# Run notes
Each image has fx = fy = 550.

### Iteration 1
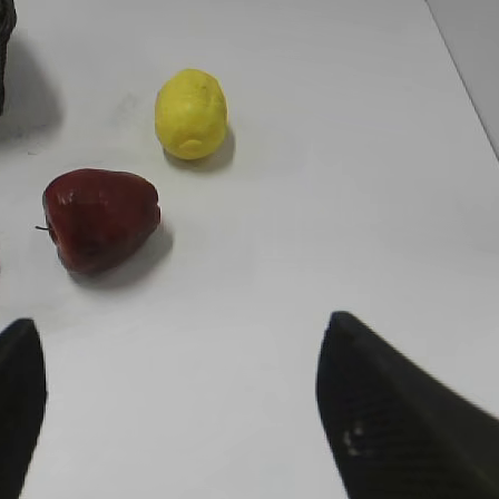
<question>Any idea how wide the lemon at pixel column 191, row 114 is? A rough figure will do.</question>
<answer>6 centimetres.</answer>

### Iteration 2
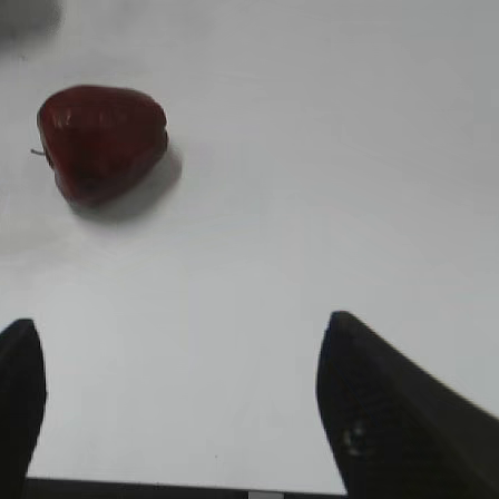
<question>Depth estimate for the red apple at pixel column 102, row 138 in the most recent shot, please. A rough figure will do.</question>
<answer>32 centimetres.</answer>
